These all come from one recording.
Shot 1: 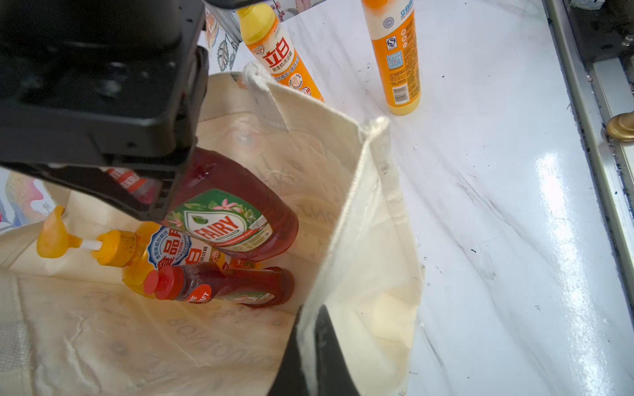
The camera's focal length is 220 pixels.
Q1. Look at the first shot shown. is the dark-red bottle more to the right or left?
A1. left

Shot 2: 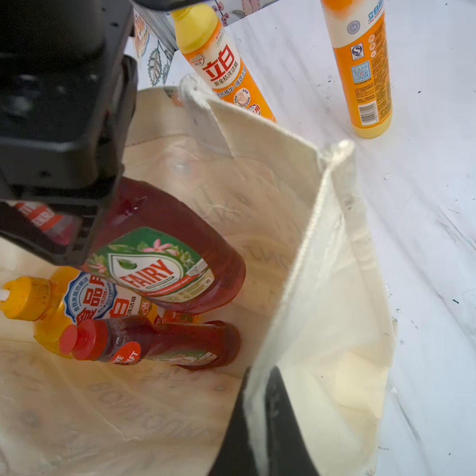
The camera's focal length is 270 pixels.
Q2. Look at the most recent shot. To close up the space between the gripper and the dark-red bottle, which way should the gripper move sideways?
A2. left

